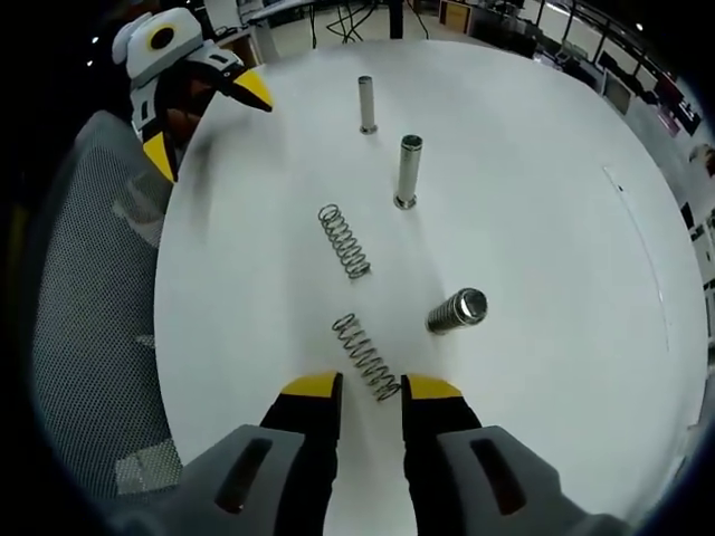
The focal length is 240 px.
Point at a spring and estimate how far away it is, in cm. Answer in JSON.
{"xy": [457, 312], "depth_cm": 8.6}
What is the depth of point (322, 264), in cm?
15.3
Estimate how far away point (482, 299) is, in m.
0.082
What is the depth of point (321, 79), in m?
0.251
